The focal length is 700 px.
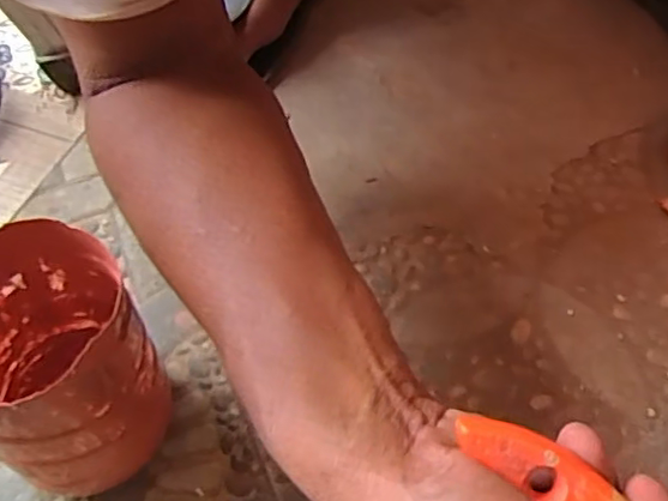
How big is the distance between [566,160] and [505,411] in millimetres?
197

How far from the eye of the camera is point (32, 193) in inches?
19.16

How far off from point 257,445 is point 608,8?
0.460 meters

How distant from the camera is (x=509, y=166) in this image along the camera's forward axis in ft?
1.624

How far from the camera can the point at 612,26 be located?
574 millimetres

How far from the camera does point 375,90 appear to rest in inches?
21.39

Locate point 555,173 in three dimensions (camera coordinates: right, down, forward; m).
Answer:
(0.157, -0.055, 0.491)

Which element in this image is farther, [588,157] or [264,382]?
[588,157]

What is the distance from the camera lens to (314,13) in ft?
1.929

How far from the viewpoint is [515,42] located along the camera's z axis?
0.561 m

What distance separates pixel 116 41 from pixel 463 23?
0.340 metres

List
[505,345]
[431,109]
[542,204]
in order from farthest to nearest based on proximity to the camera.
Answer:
[431,109], [542,204], [505,345]

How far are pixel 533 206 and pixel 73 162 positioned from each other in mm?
326

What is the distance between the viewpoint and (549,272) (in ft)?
1.465

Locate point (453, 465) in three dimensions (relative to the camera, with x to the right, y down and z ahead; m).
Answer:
(0.036, 0.063, 0.213)

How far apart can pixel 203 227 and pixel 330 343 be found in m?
0.074

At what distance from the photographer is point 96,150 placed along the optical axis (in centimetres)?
33.0

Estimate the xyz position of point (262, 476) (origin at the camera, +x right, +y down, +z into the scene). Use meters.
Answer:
(-0.037, 0.118, 0.379)

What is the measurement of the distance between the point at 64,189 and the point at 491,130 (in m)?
0.308

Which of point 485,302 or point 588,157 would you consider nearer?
point 485,302

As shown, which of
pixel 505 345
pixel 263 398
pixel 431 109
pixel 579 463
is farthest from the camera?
pixel 431 109

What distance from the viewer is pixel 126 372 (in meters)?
0.310

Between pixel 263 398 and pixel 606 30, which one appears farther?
pixel 606 30
